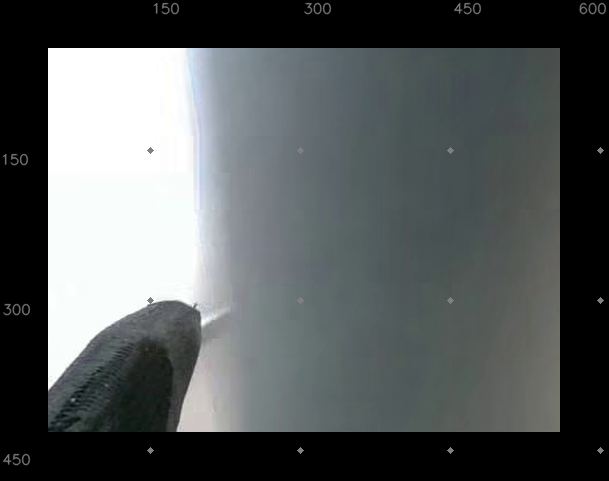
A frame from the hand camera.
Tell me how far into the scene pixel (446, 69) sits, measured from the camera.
2.4 inches
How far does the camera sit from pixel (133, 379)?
2.8 inches
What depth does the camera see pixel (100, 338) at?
3.0 inches
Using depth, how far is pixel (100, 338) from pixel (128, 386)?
0.5 inches
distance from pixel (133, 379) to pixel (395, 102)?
2.3 inches
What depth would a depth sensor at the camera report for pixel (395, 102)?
2.8 inches
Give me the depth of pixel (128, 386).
2.7 inches
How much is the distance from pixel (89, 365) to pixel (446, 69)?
2.6 inches
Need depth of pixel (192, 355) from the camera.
3.4 inches
